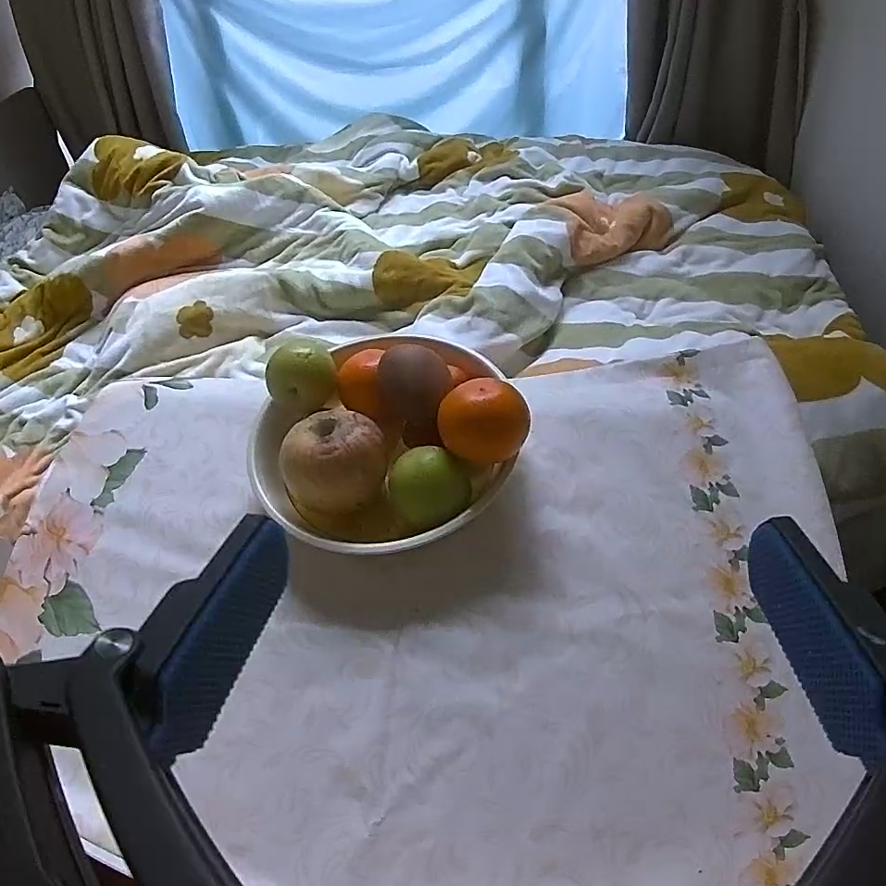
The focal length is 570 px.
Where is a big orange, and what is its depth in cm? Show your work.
Location: (484, 419)
Opposite edges: (437, 421), (530, 421)
Size in the image = 530 - 437 = 93 px
Real size ≈ 5.8 cm
Distance = focal length · real size / size in the image = 570 · 5.8 / 93 = 35.5 cm
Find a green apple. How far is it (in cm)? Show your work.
Location: (428, 486)
Opposite edges: (402, 454), (452, 516)
Size in the image = √((452 - 402)² + (516 - 454)²) = 80 px
Real size ≈ 5.0 cm
Distance = focal length · real size / size in the image = 570 · 5.0 / 80 = 35.6 cm
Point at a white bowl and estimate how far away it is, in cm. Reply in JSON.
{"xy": [273, 503], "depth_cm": 34.8}
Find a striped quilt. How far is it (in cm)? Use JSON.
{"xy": [170, 269], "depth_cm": 89.5}
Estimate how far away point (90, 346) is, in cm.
81.2
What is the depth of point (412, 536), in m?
0.357
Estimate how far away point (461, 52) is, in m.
1.375
